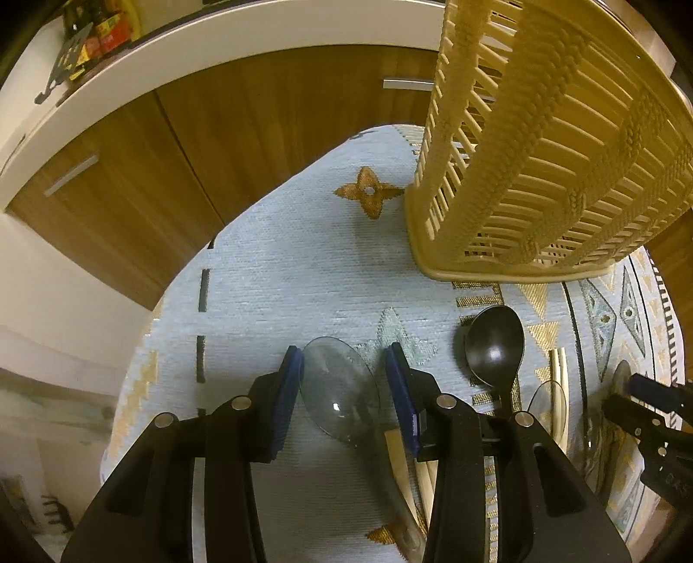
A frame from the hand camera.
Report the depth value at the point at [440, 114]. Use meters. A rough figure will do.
0.08
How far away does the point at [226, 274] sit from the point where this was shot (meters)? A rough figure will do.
0.14
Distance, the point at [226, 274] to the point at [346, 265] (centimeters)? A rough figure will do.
7
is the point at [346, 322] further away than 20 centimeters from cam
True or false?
False.
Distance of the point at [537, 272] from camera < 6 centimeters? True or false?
False.
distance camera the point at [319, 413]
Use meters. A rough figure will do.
0.11
